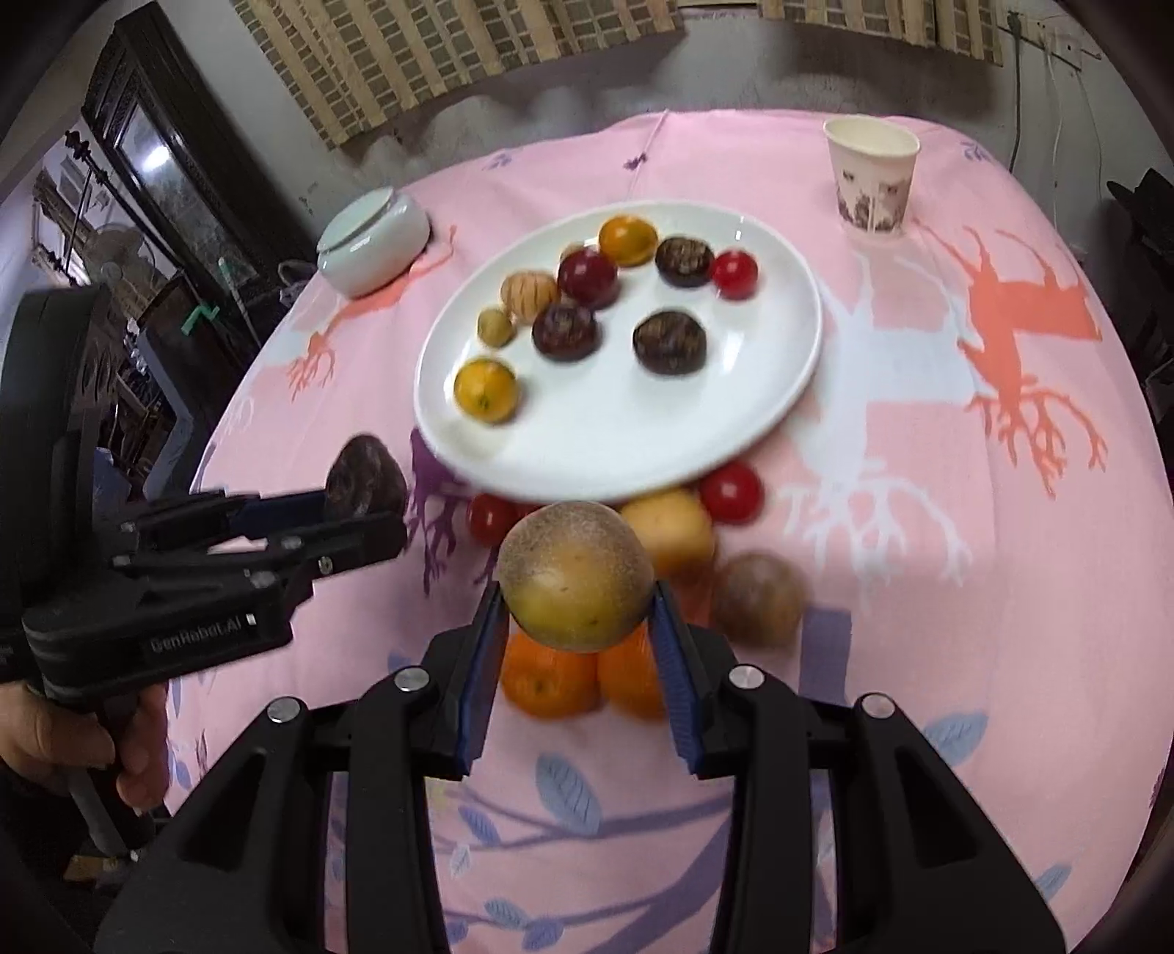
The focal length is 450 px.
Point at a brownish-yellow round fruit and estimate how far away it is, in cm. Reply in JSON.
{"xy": [577, 577], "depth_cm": 10.4}
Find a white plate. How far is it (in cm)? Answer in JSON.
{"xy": [596, 428], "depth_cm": 24.9}
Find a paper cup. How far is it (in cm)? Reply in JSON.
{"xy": [874, 153], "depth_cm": 18.4}
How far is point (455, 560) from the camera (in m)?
0.246
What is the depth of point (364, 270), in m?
0.409
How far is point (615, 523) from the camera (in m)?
0.115
